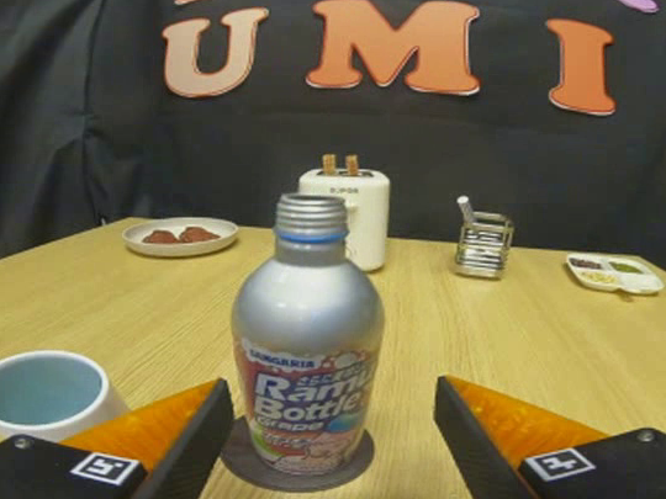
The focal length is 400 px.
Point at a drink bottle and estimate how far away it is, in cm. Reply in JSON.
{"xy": [307, 354], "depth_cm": 15.2}
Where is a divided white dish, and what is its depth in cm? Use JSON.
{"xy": [614, 272], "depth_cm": 49.5}
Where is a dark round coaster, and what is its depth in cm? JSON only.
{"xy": [249, 466], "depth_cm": 20.0}
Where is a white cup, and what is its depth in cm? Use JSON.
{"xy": [45, 394], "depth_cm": 15.9}
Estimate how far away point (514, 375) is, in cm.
29.8
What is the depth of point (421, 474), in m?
0.196
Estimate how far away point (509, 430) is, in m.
0.097
